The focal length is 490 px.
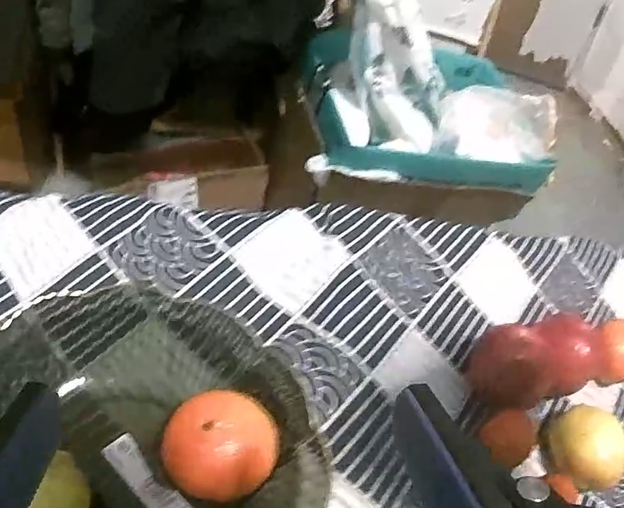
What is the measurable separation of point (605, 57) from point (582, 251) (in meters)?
1.623

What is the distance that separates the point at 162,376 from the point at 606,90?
201.0cm

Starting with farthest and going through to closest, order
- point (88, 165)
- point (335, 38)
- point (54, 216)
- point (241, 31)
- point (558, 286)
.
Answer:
point (88, 165)
point (335, 38)
point (241, 31)
point (558, 286)
point (54, 216)

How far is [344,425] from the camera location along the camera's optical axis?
1.011ft

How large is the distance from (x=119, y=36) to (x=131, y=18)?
2.5 cm

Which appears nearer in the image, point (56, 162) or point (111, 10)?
point (111, 10)

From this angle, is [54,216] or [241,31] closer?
[54,216]

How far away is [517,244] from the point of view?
0.465 m

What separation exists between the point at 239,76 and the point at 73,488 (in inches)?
23.95

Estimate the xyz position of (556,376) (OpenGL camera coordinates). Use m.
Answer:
(0.210, -0.100, -0.368)

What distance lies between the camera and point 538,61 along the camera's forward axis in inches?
68.32

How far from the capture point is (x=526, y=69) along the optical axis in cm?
175.5

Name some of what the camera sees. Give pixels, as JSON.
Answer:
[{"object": "glass plate", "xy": [84, 354]}]

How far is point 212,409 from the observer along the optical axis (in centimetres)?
26.0

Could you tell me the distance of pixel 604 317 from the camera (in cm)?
47.2

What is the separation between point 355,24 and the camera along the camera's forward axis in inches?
23.34

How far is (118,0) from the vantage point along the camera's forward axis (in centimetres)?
44.7

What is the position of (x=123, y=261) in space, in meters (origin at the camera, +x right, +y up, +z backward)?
(-0.144, -0.006, -0.357)
